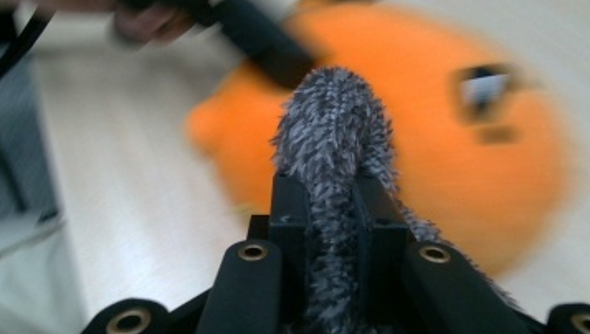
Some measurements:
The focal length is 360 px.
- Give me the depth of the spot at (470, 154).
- 12.7 cm
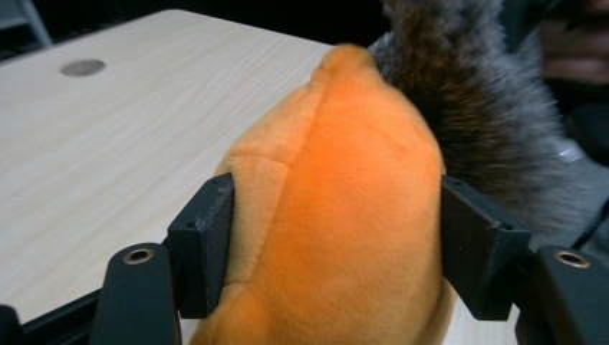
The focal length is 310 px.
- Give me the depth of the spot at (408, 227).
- 8.0 cm
